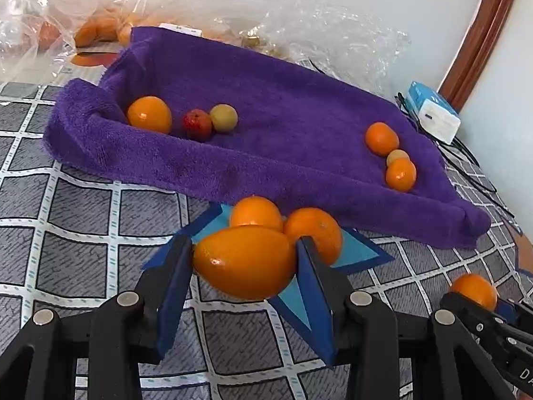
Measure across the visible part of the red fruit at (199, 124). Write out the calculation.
Physical size ≈ 2.3 cm
Endpoints: (183, 131), (211, 119)
Size in pixels = sqrt((211 - 183)^2 + (131 - 119)^2) = 30 px
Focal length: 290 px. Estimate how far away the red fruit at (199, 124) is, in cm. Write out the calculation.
Depth = focal length * physical size / size in pixels = 290 * 2.3 / 30 = 22.2 cm
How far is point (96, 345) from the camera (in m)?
0.055
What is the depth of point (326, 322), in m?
0.072
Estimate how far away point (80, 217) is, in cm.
14.5
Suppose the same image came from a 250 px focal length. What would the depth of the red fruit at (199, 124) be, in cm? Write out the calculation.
Depth = focal length * physical size / size in pixels = 250 * 2.3 / 30 = 19.2 cm
